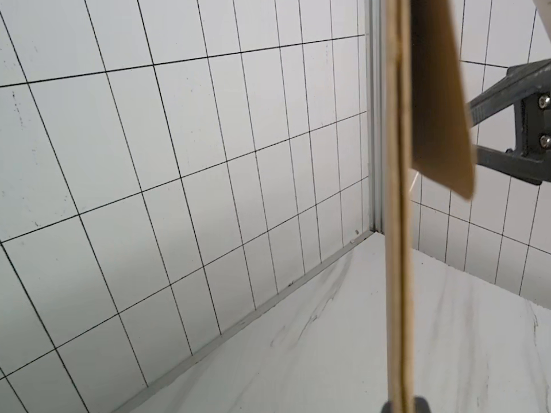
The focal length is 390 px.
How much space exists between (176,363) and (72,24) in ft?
1.689

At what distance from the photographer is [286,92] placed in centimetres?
73.0

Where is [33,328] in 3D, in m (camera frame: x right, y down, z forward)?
(-0.289, 0.144, 0.606)

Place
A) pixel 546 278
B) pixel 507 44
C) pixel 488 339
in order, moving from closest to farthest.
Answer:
pixel 507 44 < pixel 488 339 < pixel 546 278

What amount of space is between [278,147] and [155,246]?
0.259m

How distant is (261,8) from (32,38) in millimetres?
300

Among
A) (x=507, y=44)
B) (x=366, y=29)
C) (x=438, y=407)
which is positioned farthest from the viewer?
(x=366, y=29)

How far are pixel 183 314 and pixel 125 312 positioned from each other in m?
0.095

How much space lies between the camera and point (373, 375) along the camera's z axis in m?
0.626

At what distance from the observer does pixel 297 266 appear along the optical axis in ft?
2.888

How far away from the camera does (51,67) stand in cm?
52.8

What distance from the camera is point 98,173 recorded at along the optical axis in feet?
1.945

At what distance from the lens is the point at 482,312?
27.16 inches

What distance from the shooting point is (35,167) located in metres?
0.551

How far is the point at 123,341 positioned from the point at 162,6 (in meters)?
0.463

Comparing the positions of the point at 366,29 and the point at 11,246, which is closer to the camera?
the point at 11,246

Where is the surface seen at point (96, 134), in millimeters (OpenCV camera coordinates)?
(-212, -87, 575)

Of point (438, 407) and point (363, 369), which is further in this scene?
point (363, 369)

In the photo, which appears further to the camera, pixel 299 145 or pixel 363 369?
pixel 299 145

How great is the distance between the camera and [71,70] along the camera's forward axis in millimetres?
539

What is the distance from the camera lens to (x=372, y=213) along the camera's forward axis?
1000 millimetres

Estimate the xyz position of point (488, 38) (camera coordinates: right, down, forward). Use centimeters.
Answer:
(37.9, -28.7, 61.5)

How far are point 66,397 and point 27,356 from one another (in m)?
0.091
